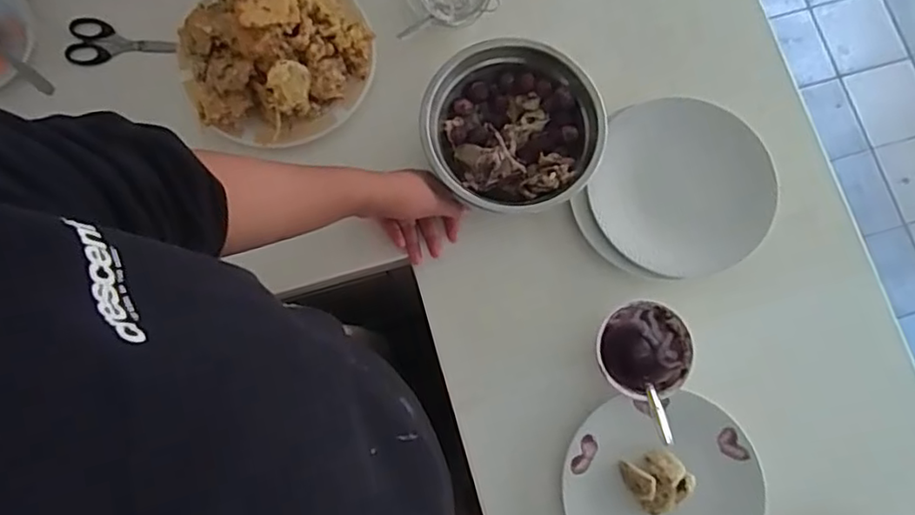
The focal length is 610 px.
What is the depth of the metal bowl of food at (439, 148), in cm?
68.4
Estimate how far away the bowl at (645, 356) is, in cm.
64.0
